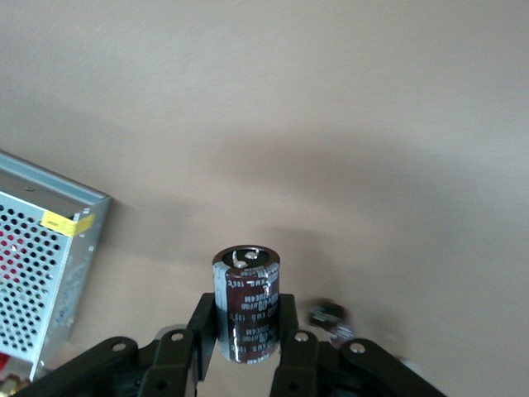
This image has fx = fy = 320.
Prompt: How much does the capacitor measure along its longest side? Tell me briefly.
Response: In real life, the capacitor is about 53 mm long.

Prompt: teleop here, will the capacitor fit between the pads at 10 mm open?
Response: No

